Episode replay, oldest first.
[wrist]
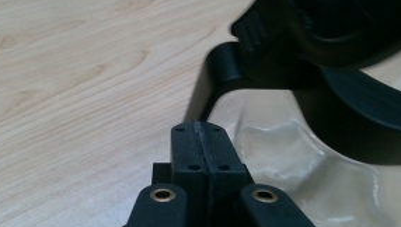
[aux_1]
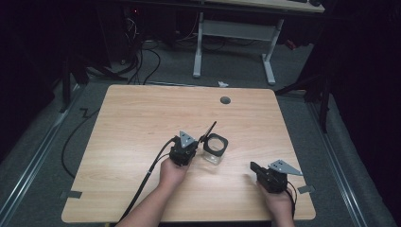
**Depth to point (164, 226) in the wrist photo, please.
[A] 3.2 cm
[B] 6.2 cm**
B

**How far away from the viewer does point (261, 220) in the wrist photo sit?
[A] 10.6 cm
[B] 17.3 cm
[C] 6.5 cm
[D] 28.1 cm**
C

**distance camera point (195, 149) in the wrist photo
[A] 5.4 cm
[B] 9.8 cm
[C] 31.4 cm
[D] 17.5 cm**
B

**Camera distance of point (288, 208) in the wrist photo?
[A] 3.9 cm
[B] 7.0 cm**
B

